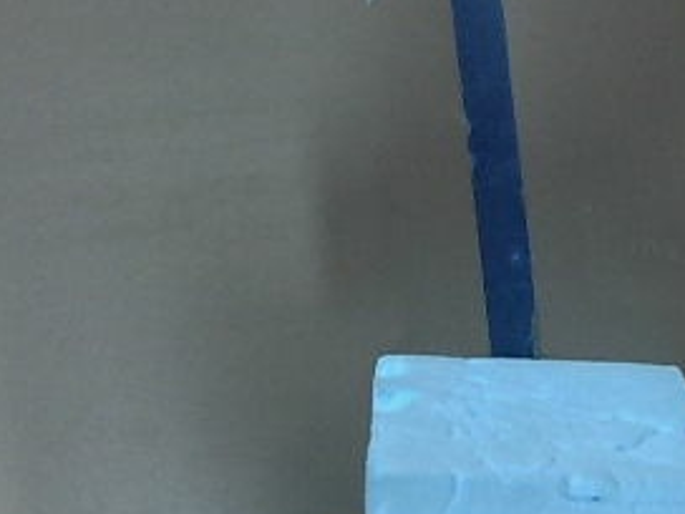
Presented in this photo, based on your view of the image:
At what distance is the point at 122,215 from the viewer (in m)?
0.261

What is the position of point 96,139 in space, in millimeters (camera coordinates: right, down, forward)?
(-51, -25, 257)

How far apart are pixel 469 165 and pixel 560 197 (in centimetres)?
2.1

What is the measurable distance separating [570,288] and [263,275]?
0.220ft

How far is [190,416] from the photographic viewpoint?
0.272 m

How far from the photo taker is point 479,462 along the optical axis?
0.681 ft

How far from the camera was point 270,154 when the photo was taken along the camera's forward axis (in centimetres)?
25.4

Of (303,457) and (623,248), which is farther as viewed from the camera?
(303,457)

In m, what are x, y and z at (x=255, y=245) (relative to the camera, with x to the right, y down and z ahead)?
(-0.018, -0.003, 0.259)

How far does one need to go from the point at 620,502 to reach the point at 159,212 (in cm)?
11.7

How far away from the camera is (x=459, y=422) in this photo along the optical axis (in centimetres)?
22.4

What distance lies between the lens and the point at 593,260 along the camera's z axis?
0.829ft

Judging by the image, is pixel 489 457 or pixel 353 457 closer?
pixel 489 457

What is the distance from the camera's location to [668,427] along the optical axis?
0.221 meters

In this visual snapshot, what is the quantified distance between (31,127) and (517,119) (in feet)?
0.337

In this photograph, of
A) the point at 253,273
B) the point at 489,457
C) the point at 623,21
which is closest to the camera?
the point at 489,457

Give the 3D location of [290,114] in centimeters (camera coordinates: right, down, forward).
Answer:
(-1.1, -3.0, 25.1)

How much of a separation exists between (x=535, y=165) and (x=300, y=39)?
56 mm

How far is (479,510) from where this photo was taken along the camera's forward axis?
0.673 ft

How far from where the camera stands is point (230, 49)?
24.8 cm

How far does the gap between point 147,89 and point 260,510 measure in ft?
0.322

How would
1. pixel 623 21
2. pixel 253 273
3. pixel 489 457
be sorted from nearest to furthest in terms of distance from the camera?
pixel 489 457 → pixel 623 21 → pixel 253 273

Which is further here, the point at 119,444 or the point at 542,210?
the point at 119,444
